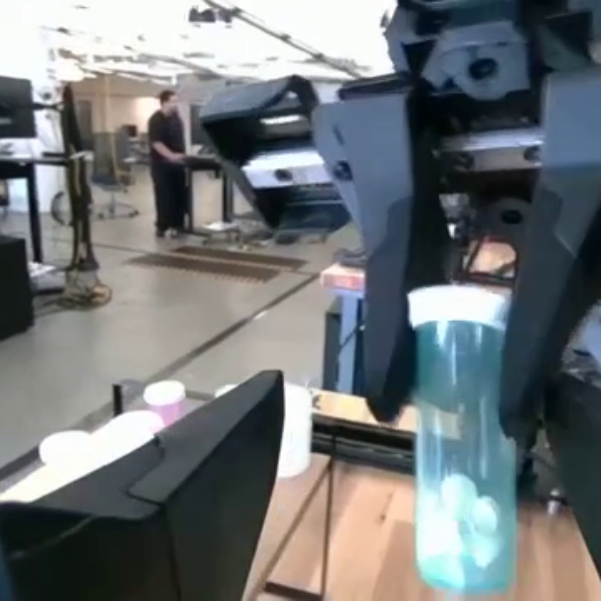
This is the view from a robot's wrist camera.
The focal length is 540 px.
the bottle at (466, 453) lateral offset from the fingertips (inches): 0.4 right
the bottle at (466, 453) vertical displacement from TCP boresight, wrist camera (inches): 0.5 down
